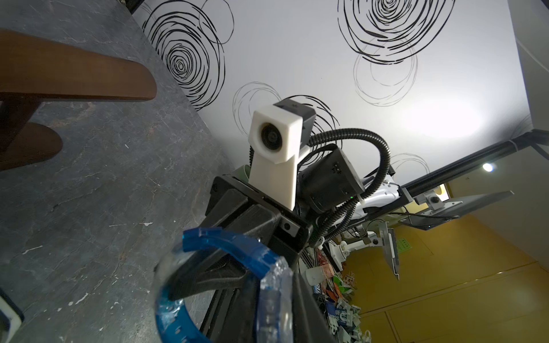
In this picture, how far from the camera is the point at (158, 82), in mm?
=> Roughly 556mm
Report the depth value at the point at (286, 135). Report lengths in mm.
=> Roughly 131mm
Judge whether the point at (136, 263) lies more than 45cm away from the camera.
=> Nope
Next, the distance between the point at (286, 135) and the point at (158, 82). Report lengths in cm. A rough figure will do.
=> Roughly 59cm
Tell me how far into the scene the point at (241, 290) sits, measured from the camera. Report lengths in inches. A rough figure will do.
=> Roughly 3in
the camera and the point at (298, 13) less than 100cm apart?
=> Yep
